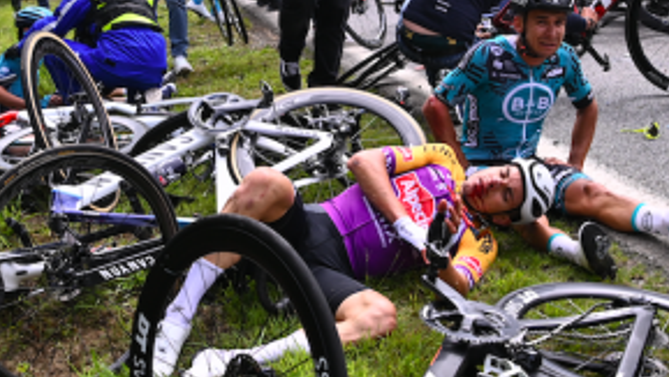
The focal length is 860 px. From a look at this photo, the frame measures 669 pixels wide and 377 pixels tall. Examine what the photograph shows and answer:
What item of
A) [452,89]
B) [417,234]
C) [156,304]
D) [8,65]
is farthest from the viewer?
[8,65]

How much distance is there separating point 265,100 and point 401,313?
6.36 ft

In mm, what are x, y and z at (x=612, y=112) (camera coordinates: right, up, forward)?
(2076, 569, 6406)

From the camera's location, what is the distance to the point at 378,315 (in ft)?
11.5

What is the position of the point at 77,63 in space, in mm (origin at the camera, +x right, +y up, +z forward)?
(-1576, 759, 5555)

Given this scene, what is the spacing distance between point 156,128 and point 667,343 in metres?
3.43

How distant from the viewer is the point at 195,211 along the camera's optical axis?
199 inches

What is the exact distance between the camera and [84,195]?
3.63m

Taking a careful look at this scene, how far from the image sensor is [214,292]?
11.7 ft

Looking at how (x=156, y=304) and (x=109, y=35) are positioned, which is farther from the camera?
(x=109, y=35)

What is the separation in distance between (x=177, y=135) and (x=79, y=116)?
0.67m

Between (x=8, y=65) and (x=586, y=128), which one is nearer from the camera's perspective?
(x=586, y=128)

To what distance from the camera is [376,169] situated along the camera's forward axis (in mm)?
3903

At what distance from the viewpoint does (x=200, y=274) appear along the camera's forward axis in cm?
268

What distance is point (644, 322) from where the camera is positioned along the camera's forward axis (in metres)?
2.85

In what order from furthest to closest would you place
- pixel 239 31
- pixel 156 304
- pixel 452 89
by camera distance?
pixel 239 31 → pixel 452 89 → pixel 156 304

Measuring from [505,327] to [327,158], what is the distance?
2.54m

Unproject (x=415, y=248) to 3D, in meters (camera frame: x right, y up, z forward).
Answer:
(0.36, -0.27, 3.85)

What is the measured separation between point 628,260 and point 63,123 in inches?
142

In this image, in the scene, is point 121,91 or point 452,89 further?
point 121,91

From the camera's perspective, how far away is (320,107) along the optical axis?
5.38 meters

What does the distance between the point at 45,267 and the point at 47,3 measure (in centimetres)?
1080

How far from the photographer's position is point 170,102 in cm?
599
